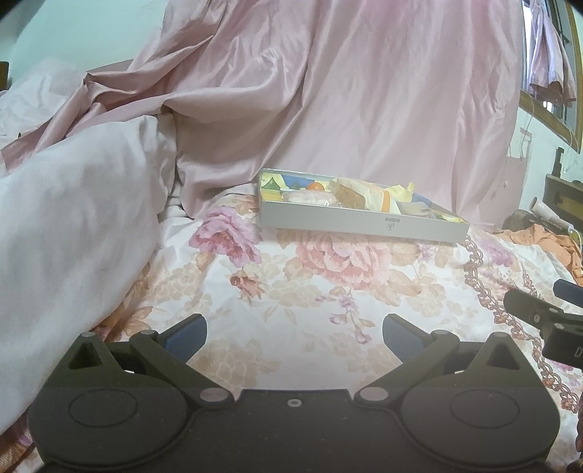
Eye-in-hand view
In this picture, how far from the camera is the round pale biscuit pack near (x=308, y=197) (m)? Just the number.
0.370
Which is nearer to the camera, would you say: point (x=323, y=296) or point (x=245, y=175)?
point (x=323, y=296)
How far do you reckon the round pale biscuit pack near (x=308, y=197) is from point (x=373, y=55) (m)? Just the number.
0.526
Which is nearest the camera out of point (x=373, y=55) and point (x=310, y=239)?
point (x=310, y=239)
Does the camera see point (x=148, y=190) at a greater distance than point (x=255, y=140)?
no
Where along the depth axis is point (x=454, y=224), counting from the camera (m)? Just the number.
0.391
